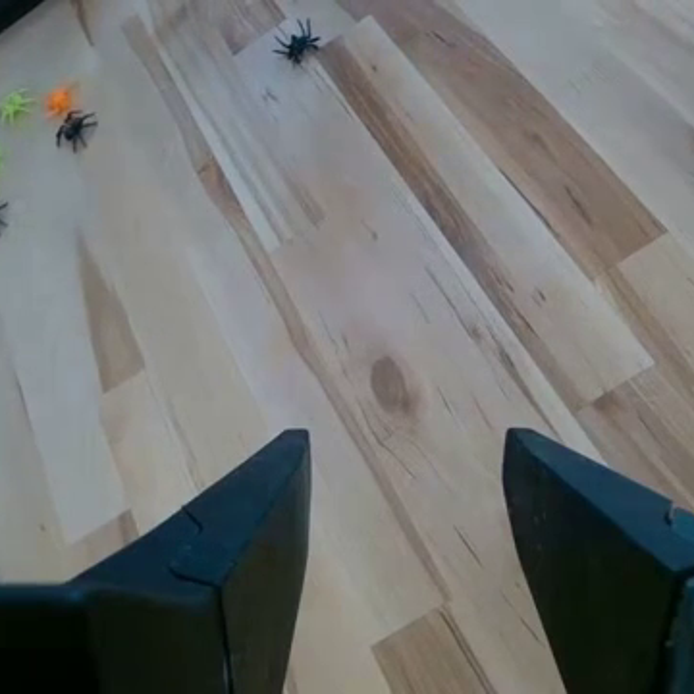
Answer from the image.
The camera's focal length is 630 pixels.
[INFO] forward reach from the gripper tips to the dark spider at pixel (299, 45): 35.5 centimetres
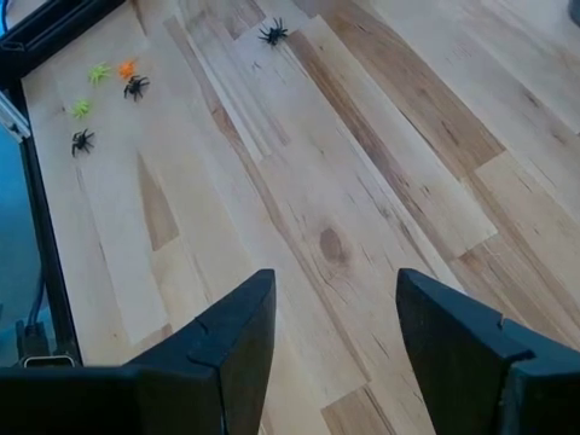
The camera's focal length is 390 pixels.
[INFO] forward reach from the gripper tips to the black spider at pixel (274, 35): 35.7 centimetres
